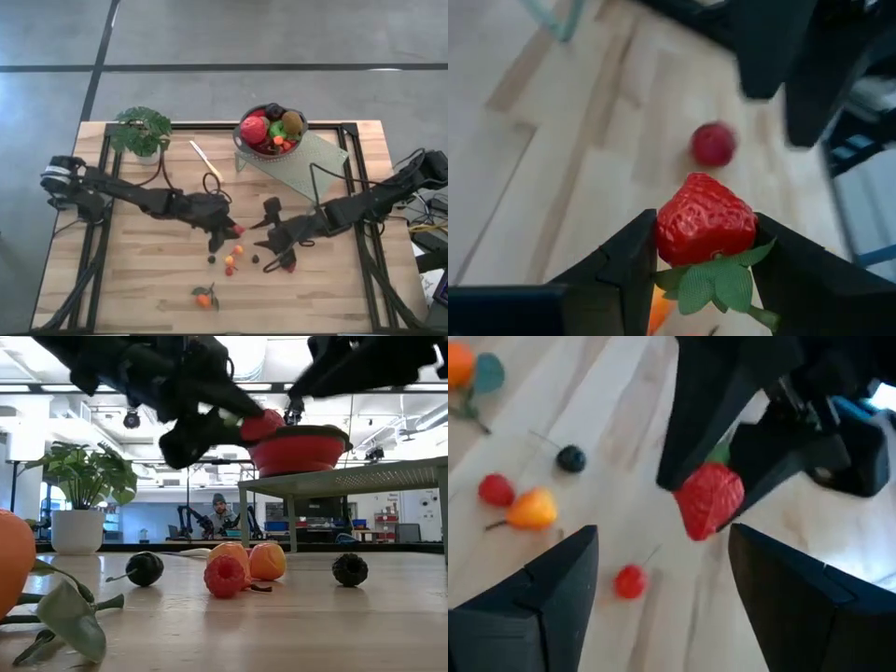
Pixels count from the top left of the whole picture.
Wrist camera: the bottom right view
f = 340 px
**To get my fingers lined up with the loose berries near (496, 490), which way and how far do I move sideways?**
115 millimeters to the left to line up with the loose berries near (496, 490).

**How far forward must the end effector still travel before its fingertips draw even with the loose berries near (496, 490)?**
Close to 129 millimeters.

